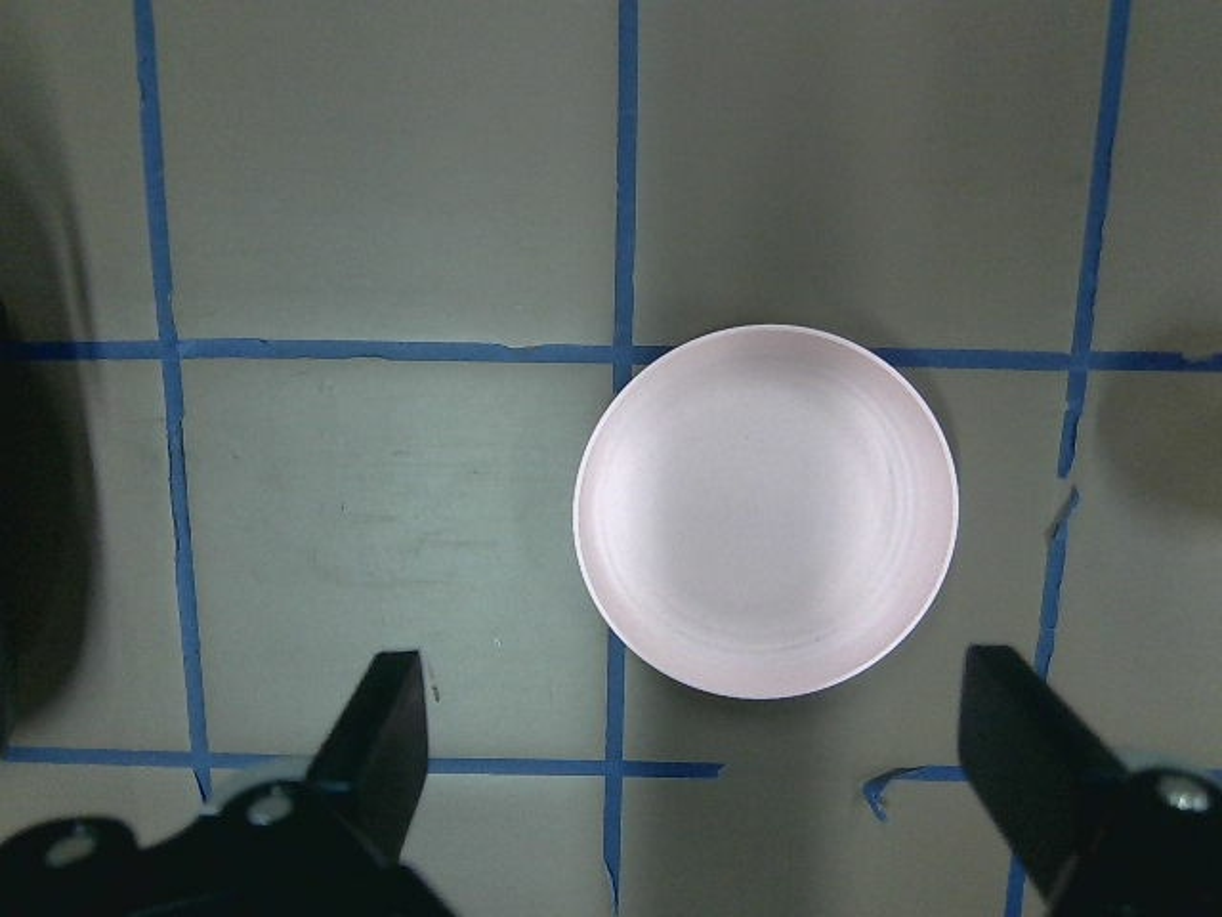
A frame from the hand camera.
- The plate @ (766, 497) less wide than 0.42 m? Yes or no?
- Yes.
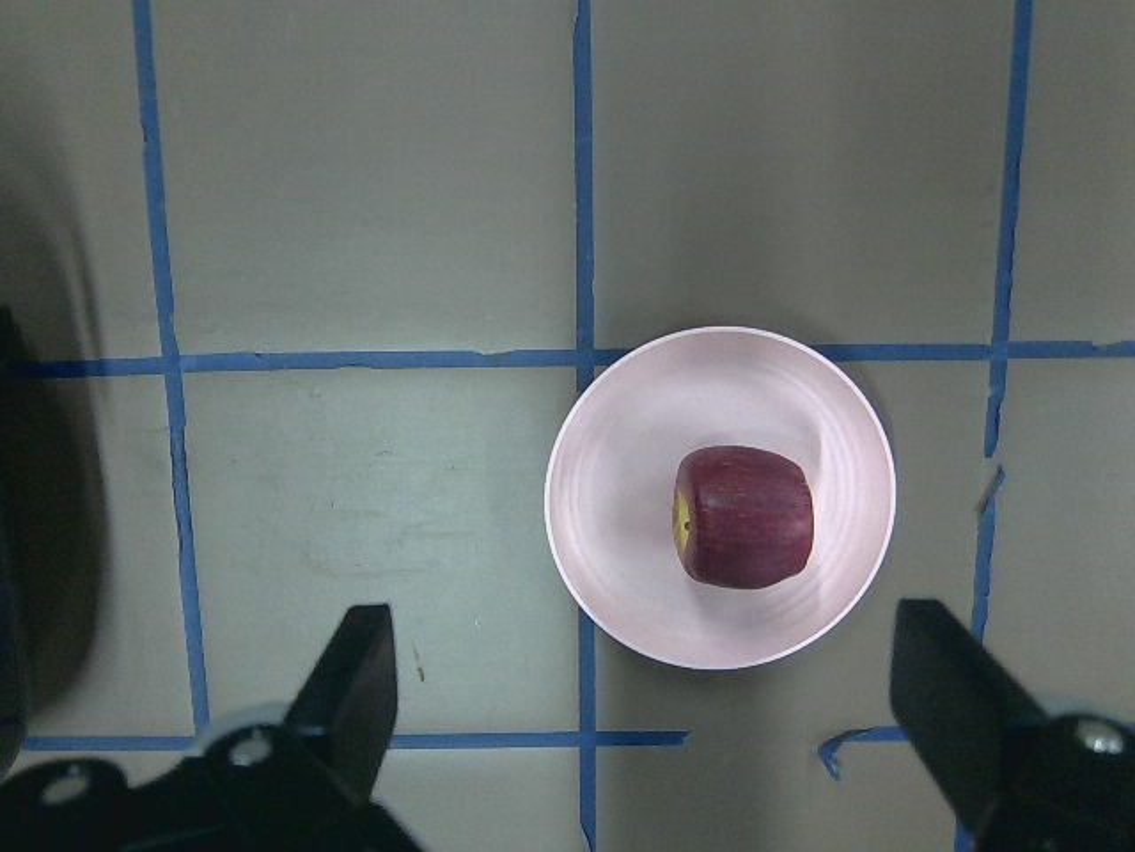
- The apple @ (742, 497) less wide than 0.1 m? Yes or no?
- Yes.
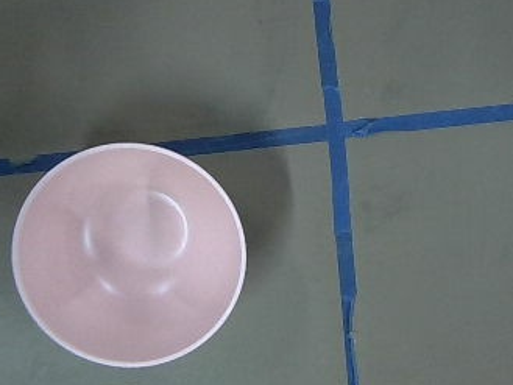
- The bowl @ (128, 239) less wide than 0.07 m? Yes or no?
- No.
